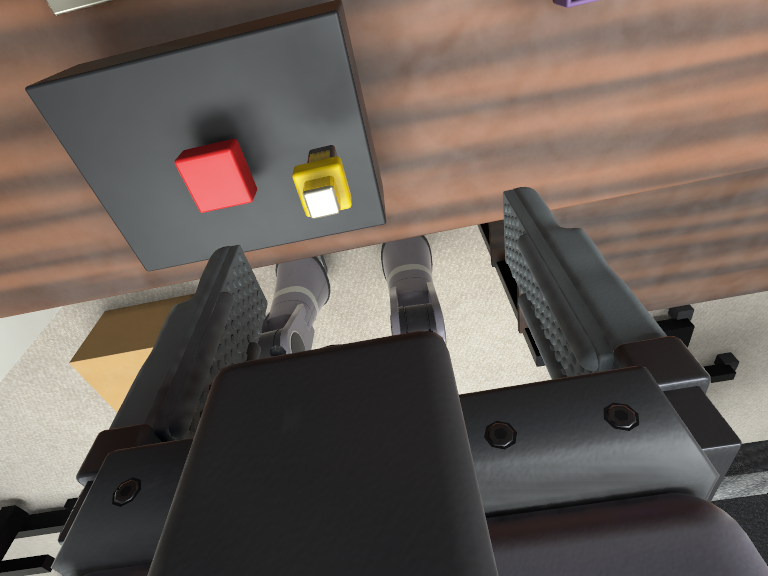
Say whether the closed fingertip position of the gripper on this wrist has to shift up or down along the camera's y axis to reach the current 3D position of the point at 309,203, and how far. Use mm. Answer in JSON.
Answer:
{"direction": "up", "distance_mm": 26}

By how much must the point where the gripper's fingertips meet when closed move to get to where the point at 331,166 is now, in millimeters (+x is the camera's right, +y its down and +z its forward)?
(-22, -44, 49)

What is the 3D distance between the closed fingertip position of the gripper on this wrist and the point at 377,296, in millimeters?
1246

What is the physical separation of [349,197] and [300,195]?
0.94 inches

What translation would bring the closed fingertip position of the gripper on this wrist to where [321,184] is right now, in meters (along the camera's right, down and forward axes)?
(-0.026, -0.034, 0.044)

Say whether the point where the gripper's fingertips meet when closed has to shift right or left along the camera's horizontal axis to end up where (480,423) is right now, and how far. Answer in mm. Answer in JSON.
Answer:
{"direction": "right", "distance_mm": 18}

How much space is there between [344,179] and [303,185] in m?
0.02

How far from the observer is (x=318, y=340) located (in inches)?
59.53

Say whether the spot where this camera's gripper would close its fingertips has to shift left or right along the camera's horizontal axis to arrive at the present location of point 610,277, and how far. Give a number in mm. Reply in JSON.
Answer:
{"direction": "right", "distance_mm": 55}

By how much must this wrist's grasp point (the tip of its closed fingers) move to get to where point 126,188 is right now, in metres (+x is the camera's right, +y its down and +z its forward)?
(-0.162, -0.050, 0.124)

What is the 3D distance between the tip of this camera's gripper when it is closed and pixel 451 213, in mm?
250

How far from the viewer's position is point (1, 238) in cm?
38.9

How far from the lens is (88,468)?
88 millimetres

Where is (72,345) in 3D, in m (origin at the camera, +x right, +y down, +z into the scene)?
(-1.046, 0.193, 1.476)

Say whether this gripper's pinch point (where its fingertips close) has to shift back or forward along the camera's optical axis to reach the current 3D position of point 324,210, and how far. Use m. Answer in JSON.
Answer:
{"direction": "forward", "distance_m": 0.048}

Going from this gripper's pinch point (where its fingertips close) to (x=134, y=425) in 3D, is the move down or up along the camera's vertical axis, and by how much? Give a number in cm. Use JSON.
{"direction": "down", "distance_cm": 4.3}

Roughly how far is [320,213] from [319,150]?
0.05 m

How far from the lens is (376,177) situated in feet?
0.94

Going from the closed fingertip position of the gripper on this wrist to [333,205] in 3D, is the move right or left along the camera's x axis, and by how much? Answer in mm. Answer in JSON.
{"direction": "left", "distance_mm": 21}

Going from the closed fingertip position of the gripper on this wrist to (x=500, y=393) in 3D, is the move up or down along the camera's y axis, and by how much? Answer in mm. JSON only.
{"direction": "down", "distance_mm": 31}
